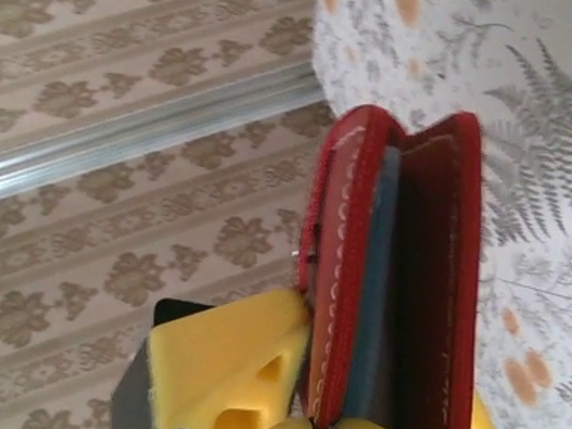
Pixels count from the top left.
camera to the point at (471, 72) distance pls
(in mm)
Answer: 367
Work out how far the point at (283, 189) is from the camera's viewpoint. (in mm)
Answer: 741
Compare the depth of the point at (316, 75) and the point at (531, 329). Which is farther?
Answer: point at (316, 75)
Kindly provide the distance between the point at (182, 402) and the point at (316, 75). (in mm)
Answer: 693
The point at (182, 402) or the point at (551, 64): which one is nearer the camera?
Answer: point at (182, 402)
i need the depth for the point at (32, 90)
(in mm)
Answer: 655
